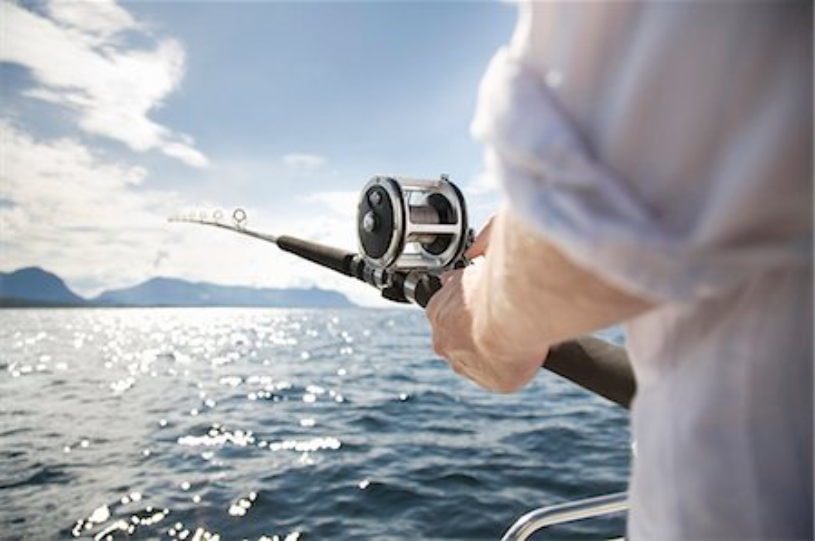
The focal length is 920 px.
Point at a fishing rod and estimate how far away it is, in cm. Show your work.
Pixel: (421, 259)
Edges: (178, 216), (634, 382)
Span in the image = √((634 - 178)² + (382 - 216)²) = 485 px
Actual span ≈ 53.0 cm
Distance = focal length × actual span / span in the image = 920 × 53.0 / 485 = 100.5 cm
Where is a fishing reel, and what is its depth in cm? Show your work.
Pixel: (412, 230)
Edges: (379, 286), (442, 176)
Span in the image = √((442 - 379)² + (286 - 176)²) = 127 px
Actual span ≈ 14.0 cm
Distance = focal length × actual span / span in the image = 920 × 14.0 / 127 = 101.4 cm
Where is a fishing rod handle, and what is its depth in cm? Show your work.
Pixel: (321, 254)
Edges: (278, 239), (355, 266)
Span in the image = √((355 - 278)² + (266 - 239)²) = 82 px
Actual span ≈ 11.2 cm
Distance = focal length × actual span / span in the image = 920 × 11.2 / 82 = 125.7 cm
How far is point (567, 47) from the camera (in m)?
0.535
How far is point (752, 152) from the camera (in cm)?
51.6
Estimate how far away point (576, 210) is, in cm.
53.3
